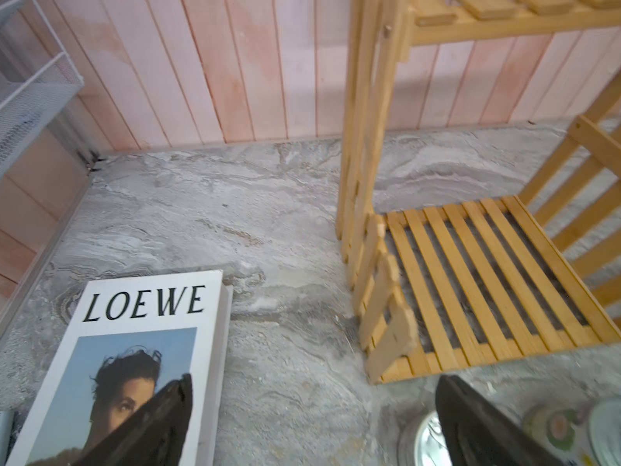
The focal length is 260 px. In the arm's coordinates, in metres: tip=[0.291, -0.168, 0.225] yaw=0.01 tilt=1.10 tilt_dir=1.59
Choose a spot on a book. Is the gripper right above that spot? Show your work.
Book: at (146, 334)
Going straight down, the gripper lands at: (319, 422)
Gap right in the picture ≈ -0.186 m
Gap up in the picture ≈ 0.075 m
Picture right, in the arm's axes = (cos(yaw), sin(yaw)) = (cos(0.01), sin(0.01)) = (1.000, 0.010)
Picture up, in the arm's axes = (-sin(yaw), cos(yaw)) = (-0.010, 1.000)
Move = gap right * picture right + gap up * picture up = -0.186 * (1.000, 0.010) + 0.075 * (-0.010, 1.000) = (-0.187, 0.073) m
Goal = tip + move = (0.291, -0.168) + (-0.187, 0.073) = (0.104, -0.095) m
Distance to move = sqrt((-0.187)^2 + 0.073^2) = 0.201 m
Lined up (within 0.02 m)? 0.201 >= 0.02, so no
